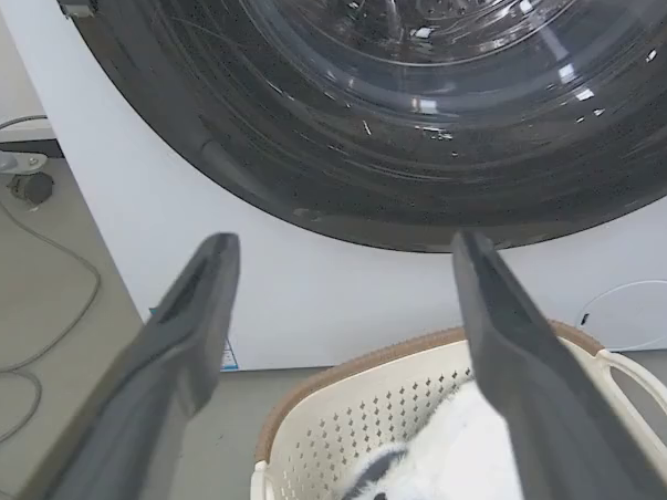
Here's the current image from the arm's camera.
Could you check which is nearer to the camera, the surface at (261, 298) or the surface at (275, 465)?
surface at (275, 465)
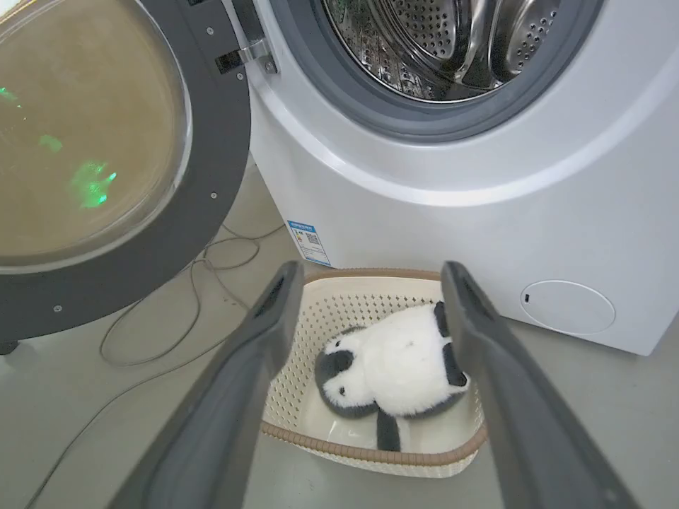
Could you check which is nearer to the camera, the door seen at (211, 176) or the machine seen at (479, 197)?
machine
